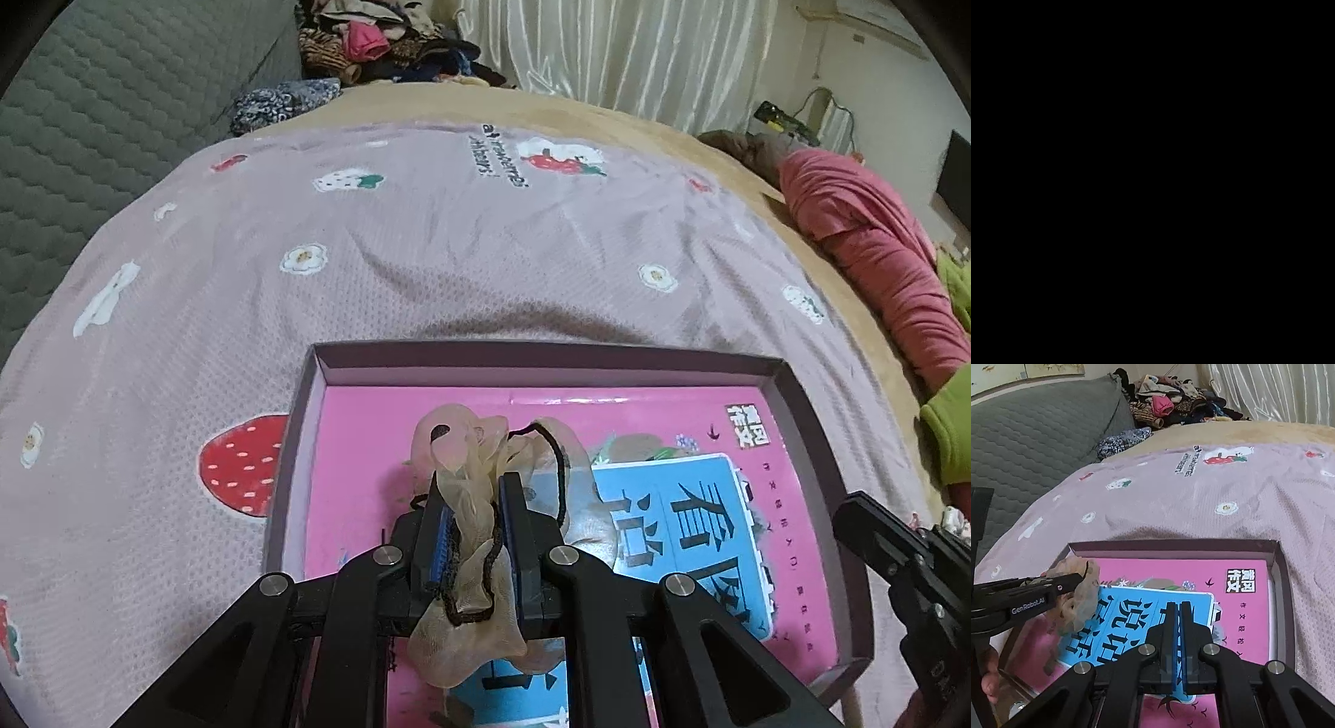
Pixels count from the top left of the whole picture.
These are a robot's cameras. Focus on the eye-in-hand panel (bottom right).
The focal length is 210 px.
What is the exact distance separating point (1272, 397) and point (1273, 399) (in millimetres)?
24

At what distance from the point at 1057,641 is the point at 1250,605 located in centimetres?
22.6

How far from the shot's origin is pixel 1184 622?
99 millimetres

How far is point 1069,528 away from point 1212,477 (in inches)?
12.51

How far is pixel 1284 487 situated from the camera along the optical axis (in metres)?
0.30

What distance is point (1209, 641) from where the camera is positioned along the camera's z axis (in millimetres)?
84

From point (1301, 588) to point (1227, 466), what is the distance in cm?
35.3

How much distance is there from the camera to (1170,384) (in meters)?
1.41

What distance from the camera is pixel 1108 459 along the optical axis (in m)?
0.93

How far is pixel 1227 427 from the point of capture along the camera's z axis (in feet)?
3.07

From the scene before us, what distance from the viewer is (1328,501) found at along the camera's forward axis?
0.25 metres

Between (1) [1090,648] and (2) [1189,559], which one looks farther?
(2) [1189,559]

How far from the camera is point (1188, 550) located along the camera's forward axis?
24.9cm

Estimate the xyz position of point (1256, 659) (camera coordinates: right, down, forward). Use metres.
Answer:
(0.085, 0.096, 0.139)

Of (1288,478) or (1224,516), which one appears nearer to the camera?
(1224,516)

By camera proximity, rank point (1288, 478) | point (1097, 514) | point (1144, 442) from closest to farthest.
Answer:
point (1288, 478)
point (1097, 514)
point (1144, 442)

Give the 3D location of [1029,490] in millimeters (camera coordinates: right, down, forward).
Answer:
(-513, -231, 718)

